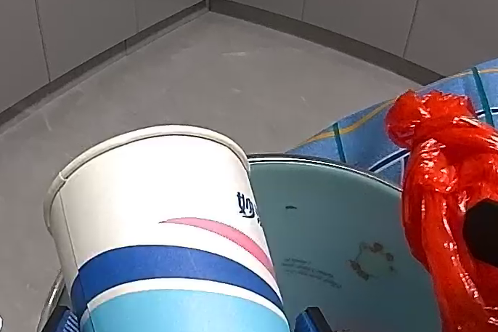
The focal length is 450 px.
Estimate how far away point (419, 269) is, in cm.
22.9
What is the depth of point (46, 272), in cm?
91.0
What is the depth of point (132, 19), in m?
1.42
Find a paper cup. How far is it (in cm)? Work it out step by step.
Location: (154, 227)
Opposite edges: (80, 323), (271, 263)
Apparent span = sqrt((271 - 80)^2 + (323 - 263)^2) = 200 px
Physical span ≈ 5.3 cm
Depth = focal length * physical span / apparent span = 450 * 5.3 / 200 = 11.9 cm
